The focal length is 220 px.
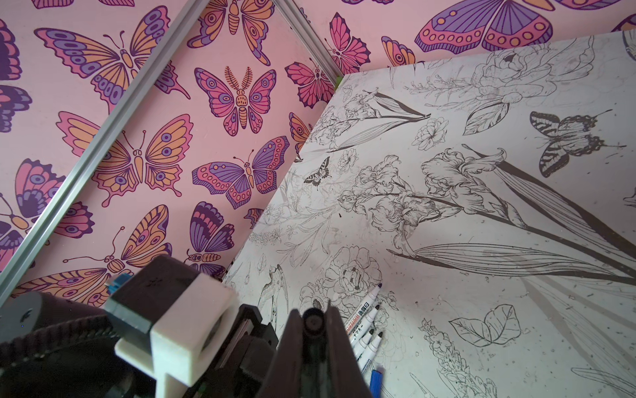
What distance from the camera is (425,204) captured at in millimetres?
352

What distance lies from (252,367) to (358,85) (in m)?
0.628

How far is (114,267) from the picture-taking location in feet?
1.841

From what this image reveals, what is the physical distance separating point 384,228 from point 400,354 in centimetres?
16.6

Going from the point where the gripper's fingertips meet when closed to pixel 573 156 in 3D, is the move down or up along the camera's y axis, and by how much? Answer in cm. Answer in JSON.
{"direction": "up", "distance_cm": 9.1}

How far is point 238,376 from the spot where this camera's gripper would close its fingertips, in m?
0.087

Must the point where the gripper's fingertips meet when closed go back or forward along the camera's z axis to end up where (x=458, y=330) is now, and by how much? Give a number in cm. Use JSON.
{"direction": "forward", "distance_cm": 16.6}

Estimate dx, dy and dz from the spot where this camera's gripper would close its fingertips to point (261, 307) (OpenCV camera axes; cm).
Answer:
(-10.9, 18.3, 39.7)

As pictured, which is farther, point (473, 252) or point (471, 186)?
point (471, 186)

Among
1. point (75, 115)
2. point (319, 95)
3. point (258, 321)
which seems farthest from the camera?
point (319, 95)

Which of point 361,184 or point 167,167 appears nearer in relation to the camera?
point 361,184

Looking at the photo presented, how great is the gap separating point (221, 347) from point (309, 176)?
45.6cm

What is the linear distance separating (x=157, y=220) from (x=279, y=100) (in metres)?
0.454

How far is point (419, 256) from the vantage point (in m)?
0.324

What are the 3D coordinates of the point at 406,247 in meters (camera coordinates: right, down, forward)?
(0.144, 0.077, 0.341)

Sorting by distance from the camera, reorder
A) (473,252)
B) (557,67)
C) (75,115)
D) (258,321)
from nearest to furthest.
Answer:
(258,321)
(473,252)
(557,67)
(75,115)

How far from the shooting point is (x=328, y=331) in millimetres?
78

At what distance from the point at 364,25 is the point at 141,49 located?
500 millimetres

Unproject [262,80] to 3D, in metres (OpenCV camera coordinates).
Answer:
(-0.139, -0.299, 0.632)

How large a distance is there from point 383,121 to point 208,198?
19.73 inches

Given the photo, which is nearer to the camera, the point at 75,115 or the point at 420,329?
the point at 420,329

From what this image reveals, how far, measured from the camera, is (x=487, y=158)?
32.1 centimetres

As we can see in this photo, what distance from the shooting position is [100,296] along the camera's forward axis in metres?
0.563

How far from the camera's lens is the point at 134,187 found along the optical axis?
0.539m

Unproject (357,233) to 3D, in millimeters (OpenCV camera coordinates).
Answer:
(83, 68, 411)

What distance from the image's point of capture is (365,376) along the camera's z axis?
0.302 metres

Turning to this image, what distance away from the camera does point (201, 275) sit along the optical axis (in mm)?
110
